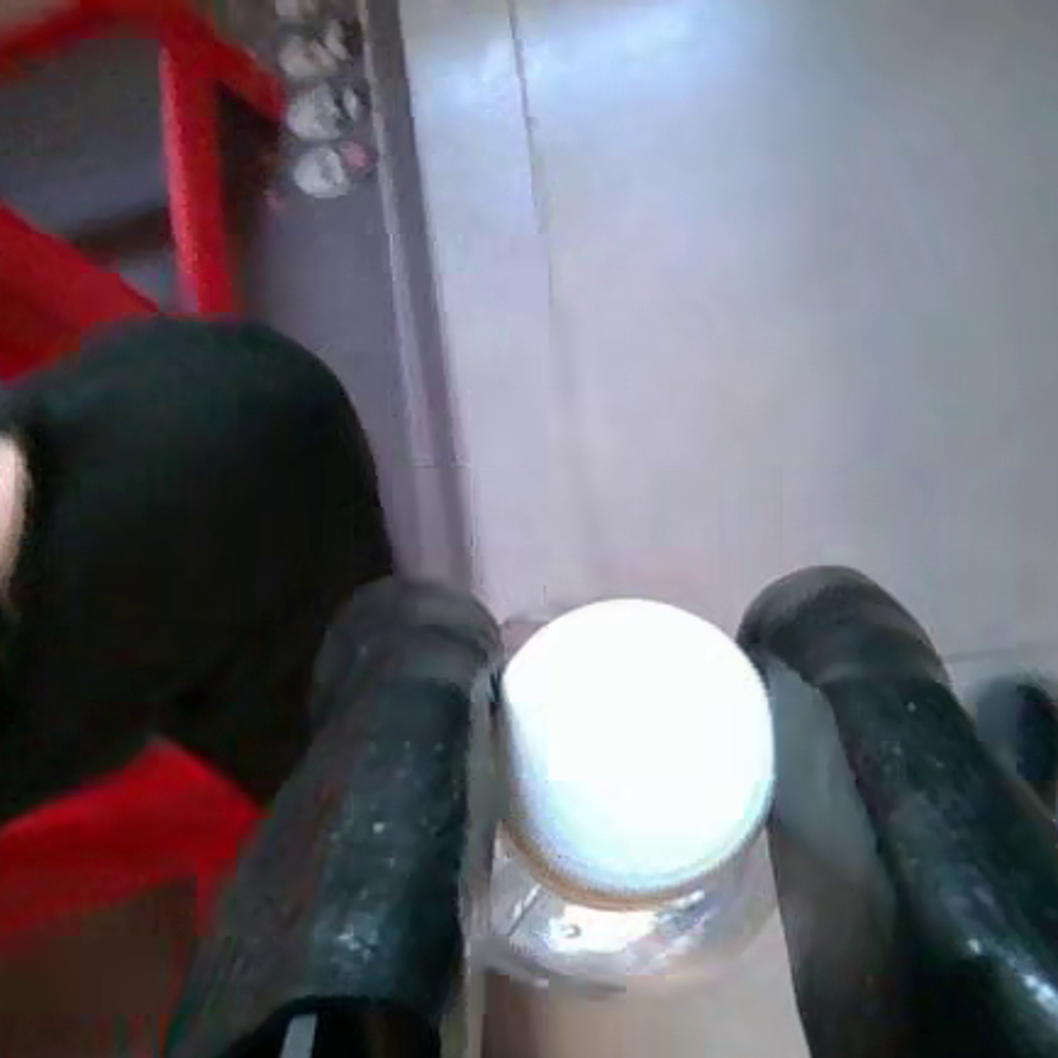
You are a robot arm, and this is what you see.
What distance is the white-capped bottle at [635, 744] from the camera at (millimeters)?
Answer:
Roughly 86 millimeters.
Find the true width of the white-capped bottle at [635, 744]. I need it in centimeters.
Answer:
roughly 2.2 centimeters
